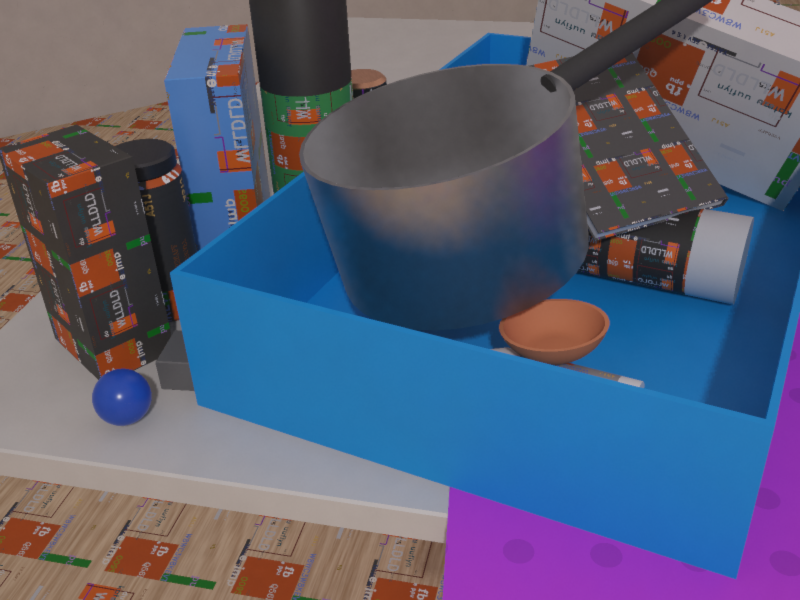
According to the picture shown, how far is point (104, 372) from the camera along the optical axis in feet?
2.333

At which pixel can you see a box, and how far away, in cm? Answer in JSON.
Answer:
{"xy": [89, 247], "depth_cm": 65.9}

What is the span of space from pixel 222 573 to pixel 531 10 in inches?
114.26

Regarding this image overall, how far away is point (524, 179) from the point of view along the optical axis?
57.1 cm

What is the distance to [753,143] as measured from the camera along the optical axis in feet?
2.821

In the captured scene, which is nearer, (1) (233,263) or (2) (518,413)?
(2) (518,413)

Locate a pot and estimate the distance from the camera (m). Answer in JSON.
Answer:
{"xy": [476, 218], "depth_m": 0.572}

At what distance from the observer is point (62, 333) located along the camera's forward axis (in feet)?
2.453

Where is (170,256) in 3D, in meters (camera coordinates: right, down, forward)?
(-0.194, -0.037, 0.751)

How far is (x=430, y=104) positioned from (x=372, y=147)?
0.059m

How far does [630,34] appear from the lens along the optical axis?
0.665 metres

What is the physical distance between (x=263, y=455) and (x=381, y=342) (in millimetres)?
143

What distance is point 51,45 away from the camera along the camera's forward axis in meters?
2.760

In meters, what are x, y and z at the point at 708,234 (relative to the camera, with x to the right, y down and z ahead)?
(0.255, -0.054, 0.736)

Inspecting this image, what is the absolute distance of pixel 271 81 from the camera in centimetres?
81.4

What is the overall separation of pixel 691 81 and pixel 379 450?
47.9 cm

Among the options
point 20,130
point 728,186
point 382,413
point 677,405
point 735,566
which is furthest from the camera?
point 20,130

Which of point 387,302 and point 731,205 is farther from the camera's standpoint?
point 731,205

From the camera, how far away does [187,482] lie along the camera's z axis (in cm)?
62.7
